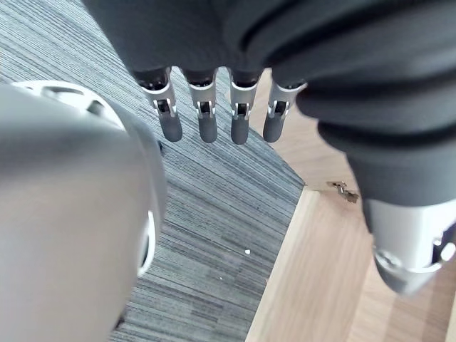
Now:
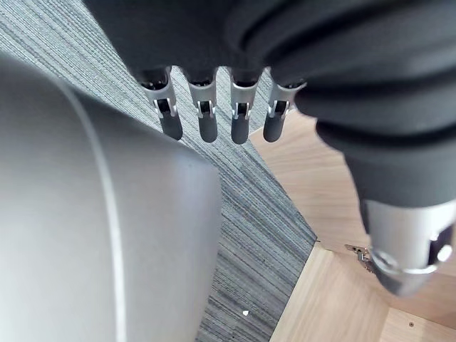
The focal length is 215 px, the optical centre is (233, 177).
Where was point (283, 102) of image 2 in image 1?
on the gripper
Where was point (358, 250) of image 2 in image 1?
[337, 185]
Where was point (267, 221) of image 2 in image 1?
[257, 174]
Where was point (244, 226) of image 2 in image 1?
[236, 181]
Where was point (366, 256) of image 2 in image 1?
[345, 189]
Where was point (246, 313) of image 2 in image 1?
[248, 251]
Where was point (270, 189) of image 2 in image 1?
[255, 144]
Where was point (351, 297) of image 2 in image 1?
[339, 228]
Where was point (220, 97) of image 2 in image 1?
hidden
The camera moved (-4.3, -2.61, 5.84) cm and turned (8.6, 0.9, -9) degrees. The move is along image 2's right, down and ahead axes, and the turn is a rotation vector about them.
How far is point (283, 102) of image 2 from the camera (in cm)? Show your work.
In image 1: it moves with the camera, so can't triangulate
Estimated depth ≈ 12.3 cm
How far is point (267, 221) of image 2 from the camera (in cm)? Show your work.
In image 1: (257, 174)
Lens distortion: small
Corrected for the turn = (257, 174) rotated by (-8.6, -0.9, 9) degrees = (251, 210)
Parallax in x = 251 − 267 = -16 px
Pixels from centre = 251 − 233 = 18 px
Depth = (focal length × move right − pixels from centre × move ahead) ÷ parallax = (215 × (-4.3) − 18 × 5.84) ÷ (-16) = (-924.5 − 105.12) ÷ (-16) = -1029.62 ÷ (-16) = 64.4 cm
